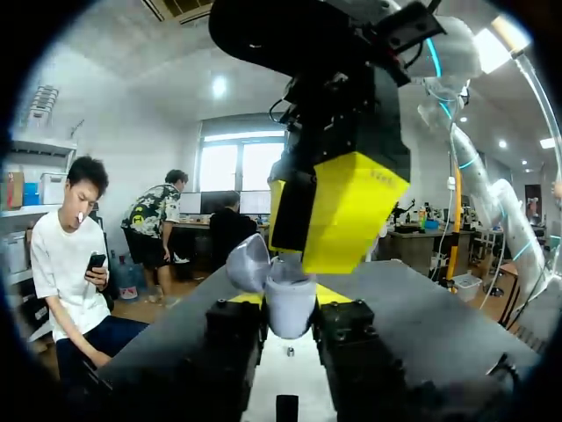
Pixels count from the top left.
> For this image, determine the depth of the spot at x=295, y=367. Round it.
0.2 m
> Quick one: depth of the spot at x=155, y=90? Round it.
1.6 m
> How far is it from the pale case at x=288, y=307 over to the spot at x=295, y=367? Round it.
0.2 m
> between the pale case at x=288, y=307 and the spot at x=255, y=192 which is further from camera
the spot at x=255, y=192
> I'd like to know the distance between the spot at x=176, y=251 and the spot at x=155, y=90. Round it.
2.3 m
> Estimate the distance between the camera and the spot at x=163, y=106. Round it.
2.1 m
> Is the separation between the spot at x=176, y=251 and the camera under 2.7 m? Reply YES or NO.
YES
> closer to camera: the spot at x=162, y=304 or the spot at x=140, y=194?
the spot at x=162, y=304
